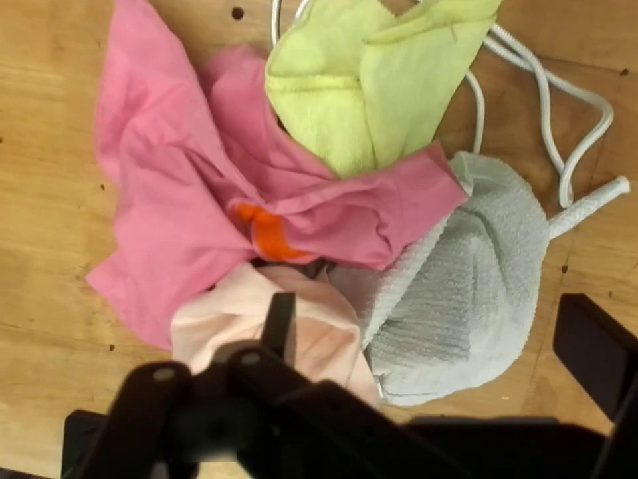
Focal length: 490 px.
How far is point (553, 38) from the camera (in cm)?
35.6
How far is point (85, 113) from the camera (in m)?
0.396
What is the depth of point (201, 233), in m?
0.318
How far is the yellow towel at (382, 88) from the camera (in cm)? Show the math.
Real span ≈ 12.9 cm
Edge pixels: (264, 88), (456, 88)
Span in the image = 456 − 264 = 192 px
Distance from the camera = focal length × real span ÷ span in the image = 490 × 12.9 ÷ 192 = 32.9 cm
